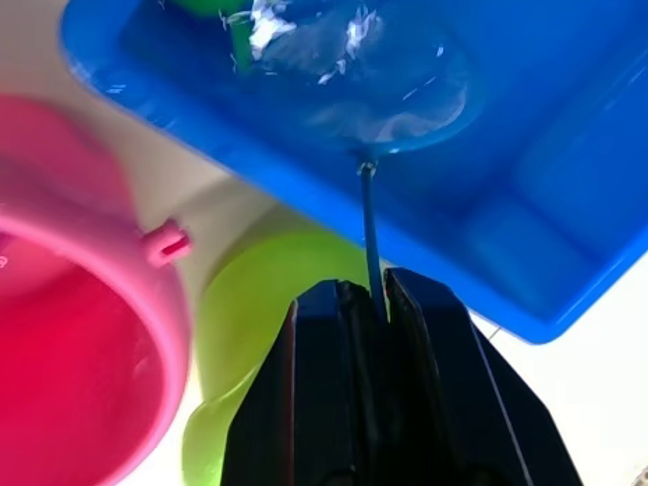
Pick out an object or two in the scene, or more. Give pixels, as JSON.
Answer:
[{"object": "net", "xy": [379, 78]}]

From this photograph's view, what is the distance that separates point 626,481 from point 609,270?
0.462 m

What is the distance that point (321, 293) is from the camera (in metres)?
0.082

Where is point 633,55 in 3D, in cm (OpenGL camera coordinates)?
(13.0, 7.9, -22.4)

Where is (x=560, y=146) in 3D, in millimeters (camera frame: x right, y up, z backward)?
(104, 42, -235)

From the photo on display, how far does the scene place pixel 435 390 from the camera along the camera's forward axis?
0.203 feet

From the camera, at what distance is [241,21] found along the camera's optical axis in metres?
0.166

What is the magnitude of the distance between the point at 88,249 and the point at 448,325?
0.274 feet

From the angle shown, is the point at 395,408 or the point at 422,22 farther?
the point at 422,22

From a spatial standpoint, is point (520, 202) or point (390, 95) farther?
point (520, 202)

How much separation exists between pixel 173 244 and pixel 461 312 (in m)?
0.086

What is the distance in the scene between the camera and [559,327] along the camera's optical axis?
211mm

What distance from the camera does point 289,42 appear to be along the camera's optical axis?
6.80 inches

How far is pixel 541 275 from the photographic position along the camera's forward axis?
0.224 metres

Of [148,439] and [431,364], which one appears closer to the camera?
[431,364]

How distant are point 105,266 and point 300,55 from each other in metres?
0.094

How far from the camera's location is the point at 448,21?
7.64 inches

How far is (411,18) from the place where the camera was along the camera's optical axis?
18.8 cm
